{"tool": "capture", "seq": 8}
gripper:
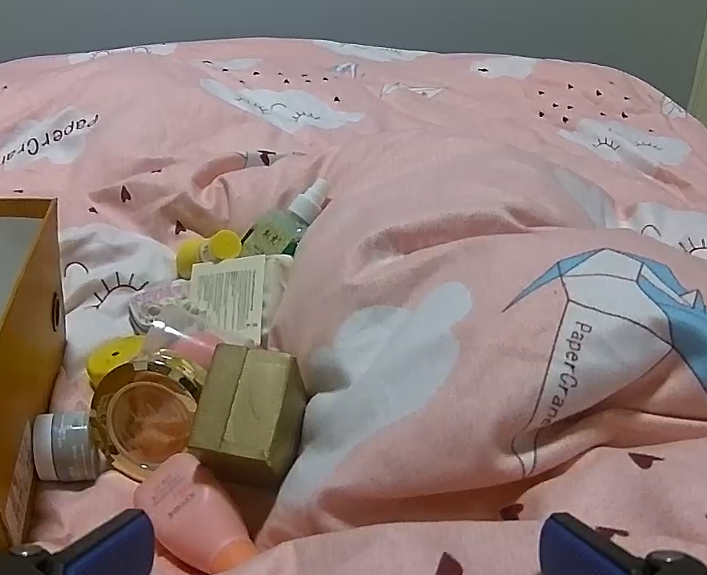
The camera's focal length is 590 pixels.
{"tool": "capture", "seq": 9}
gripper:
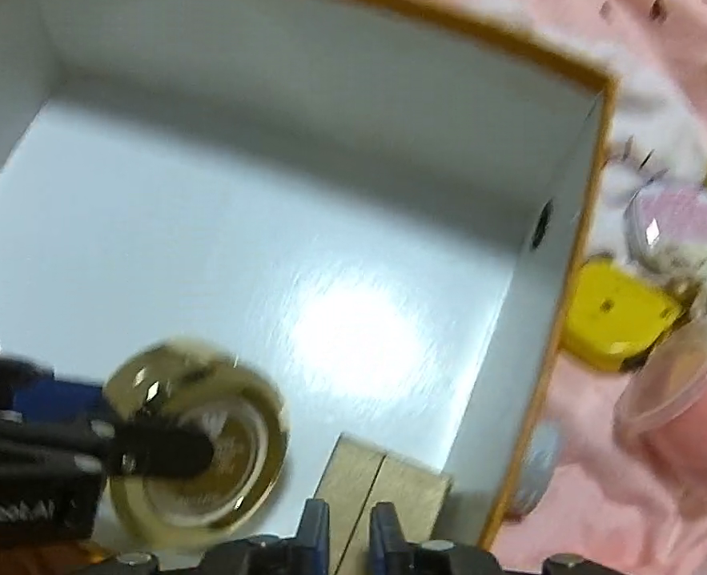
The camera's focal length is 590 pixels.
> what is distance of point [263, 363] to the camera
26.8 cm
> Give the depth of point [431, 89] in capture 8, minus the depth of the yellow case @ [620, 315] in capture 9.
79.0 cm
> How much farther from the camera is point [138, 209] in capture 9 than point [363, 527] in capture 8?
8.6 cm
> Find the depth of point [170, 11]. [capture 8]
194.3 cm
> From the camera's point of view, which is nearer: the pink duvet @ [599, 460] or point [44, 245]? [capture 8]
the pink duvet @ [599, 460]
